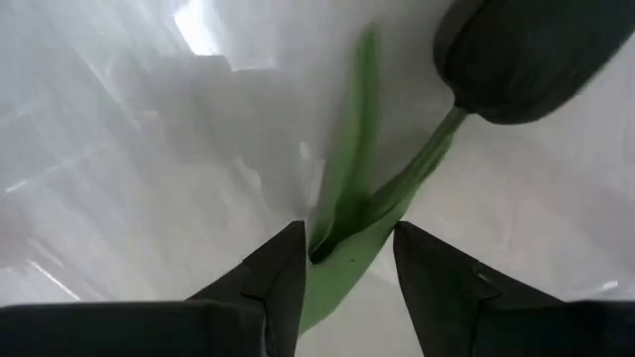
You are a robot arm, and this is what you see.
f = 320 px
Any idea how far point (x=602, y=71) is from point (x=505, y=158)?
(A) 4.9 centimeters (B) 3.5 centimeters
B

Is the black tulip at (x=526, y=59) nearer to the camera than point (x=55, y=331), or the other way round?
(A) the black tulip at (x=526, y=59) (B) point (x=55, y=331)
B

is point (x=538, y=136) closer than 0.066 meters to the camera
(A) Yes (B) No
B

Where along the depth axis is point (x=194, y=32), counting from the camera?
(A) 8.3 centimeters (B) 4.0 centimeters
A

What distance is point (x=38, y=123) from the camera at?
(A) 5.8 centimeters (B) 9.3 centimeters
B

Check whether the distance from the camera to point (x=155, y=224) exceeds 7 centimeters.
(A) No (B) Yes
B

